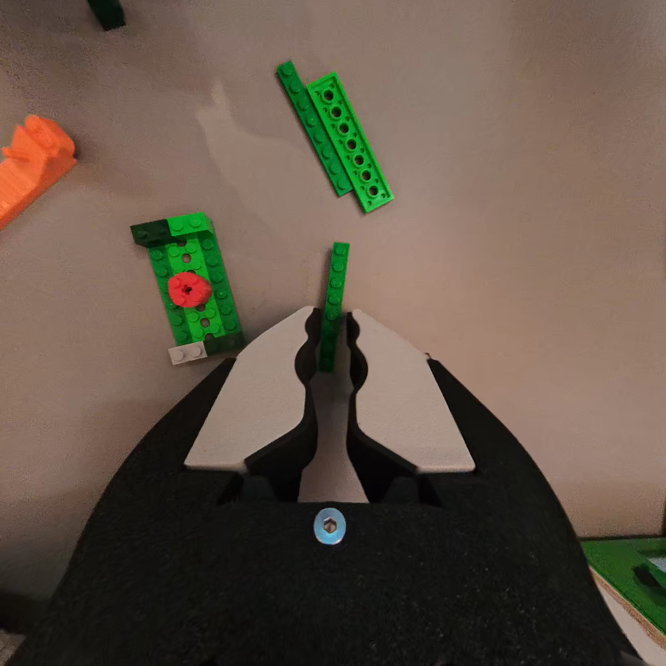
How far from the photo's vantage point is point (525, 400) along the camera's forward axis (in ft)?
0.55

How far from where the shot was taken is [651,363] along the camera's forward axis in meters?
0.17

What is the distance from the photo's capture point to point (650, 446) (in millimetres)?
179

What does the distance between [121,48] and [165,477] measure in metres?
0.18

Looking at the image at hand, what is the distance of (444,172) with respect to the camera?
0.15m

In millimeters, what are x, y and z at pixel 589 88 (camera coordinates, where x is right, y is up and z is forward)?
(138, 132, 151)

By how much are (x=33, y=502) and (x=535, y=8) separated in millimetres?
360

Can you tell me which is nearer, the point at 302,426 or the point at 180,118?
the point at 302,426

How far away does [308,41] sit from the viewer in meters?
0.13

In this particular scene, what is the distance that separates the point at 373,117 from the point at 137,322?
157mm

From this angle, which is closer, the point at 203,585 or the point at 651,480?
the point at 203,585

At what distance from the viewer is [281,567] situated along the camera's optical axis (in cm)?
4.4

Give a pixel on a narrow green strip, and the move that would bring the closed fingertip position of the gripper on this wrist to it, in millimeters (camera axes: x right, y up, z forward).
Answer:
[336,277], offset (2, 18, -1)

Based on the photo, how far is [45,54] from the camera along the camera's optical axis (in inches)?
4.87

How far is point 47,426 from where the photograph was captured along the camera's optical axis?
0.458 feet

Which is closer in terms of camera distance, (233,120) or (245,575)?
(245,575)

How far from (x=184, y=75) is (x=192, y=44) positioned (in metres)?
0.01

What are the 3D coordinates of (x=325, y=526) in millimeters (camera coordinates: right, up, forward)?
(-1, -35, 51)
